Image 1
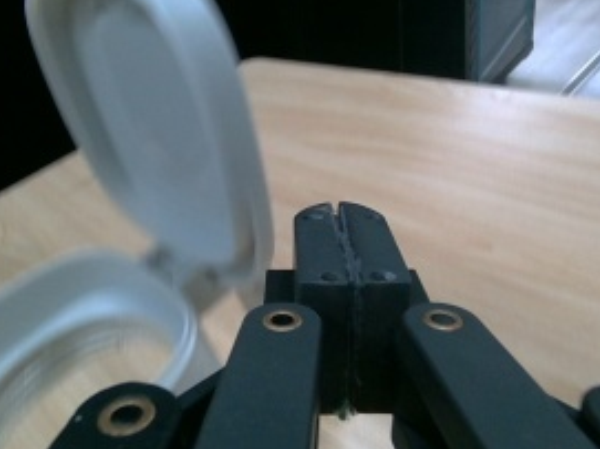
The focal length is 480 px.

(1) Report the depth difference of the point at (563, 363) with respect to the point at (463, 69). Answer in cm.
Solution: -117.6
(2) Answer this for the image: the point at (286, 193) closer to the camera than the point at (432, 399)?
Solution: No.
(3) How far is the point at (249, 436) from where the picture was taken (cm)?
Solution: 5.1
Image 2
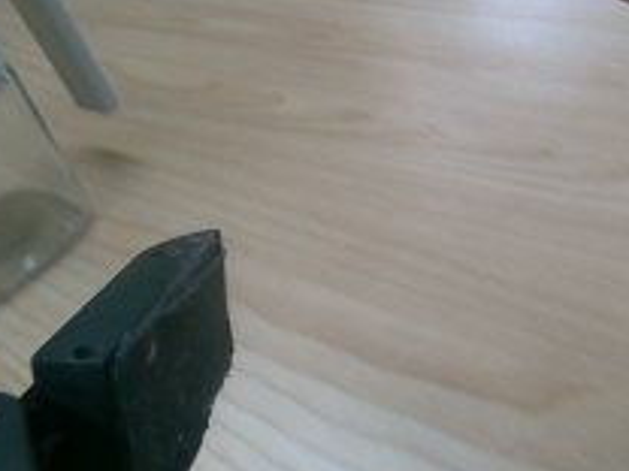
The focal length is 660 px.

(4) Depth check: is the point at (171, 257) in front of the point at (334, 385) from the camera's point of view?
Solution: Yes.
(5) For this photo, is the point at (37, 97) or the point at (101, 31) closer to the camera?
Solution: point at (37, 97)
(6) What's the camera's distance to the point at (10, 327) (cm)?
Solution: 23.9
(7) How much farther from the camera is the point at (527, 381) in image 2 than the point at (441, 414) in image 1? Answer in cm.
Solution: 11.2
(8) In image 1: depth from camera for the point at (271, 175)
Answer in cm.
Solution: 36.6
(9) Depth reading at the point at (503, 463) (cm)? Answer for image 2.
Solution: 15.6
